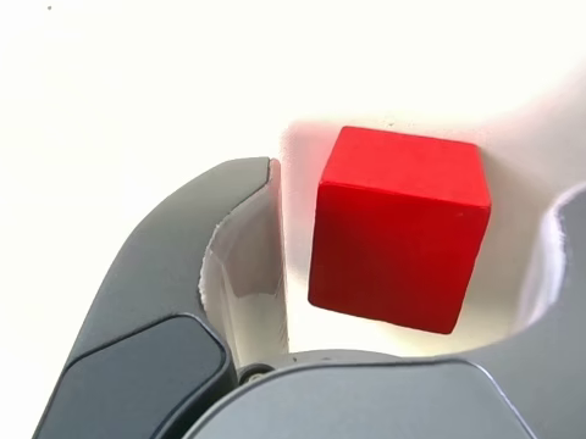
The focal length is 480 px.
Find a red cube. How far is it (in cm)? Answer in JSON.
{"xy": [401, 232], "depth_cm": 11.5}
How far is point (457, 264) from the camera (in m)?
0.115
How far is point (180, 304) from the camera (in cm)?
7.6
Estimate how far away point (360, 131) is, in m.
0.140
